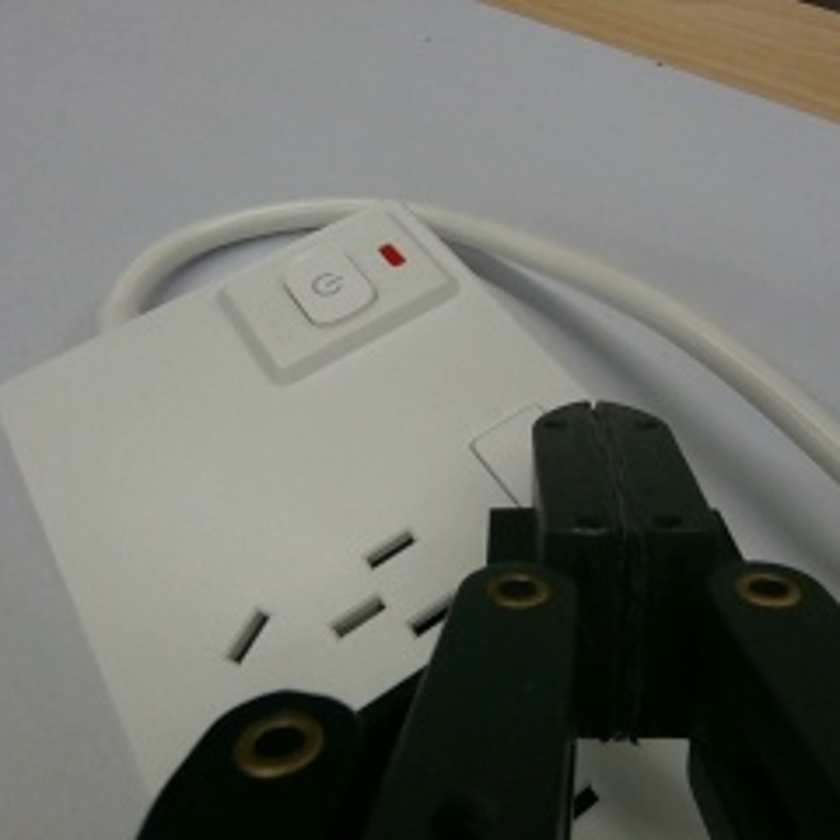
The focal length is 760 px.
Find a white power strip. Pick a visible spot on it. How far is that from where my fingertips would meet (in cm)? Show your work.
Where the fingertips would meet: pixel (587, 463), depth ≈ 11.2 cm
White power strip: pixel (274, 442), depth ≈ 12.8 cm
Forward = object depth − fingertip depth = 12.8 − 11.2 = 1.6 cm
Right of the fingertips ≈ -5.1 cm
Down from the fingertips ≈ -0.3 cm
Total distance = √(forward² + right² + down²) = √(1.6² + (-5.1)² + (-0.3)²) = 5.4 cm
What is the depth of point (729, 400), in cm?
16.0
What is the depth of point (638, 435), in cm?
9.7
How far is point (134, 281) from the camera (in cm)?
17.1
